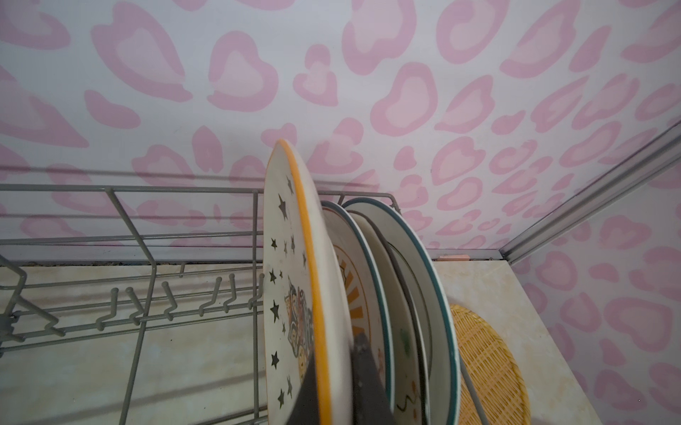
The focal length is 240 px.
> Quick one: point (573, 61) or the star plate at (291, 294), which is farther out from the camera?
point (573, 61)
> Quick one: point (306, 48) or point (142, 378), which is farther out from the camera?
point (142, 378)
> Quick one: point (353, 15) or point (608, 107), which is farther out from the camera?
point (608, 107)
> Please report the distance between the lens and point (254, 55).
~19.5 cm
